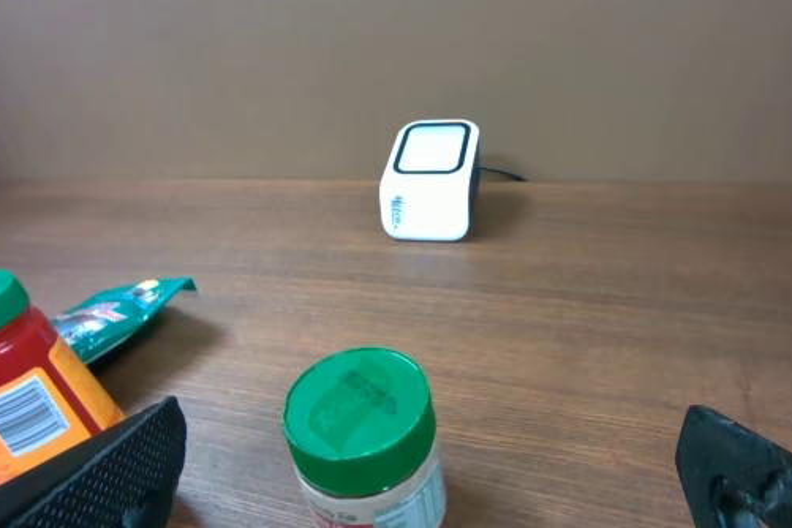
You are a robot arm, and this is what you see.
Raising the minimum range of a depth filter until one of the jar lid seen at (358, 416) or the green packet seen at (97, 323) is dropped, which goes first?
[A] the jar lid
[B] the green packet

A

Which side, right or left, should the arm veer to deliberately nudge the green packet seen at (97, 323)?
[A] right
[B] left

B

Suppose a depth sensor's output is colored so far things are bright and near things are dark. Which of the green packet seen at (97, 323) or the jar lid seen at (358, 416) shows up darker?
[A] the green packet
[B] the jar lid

B

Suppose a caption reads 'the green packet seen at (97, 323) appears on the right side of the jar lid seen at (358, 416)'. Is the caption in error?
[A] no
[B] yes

B

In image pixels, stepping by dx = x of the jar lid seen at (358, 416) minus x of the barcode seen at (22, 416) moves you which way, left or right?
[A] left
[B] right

B

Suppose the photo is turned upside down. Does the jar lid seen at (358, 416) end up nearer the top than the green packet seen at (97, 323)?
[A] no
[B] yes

B

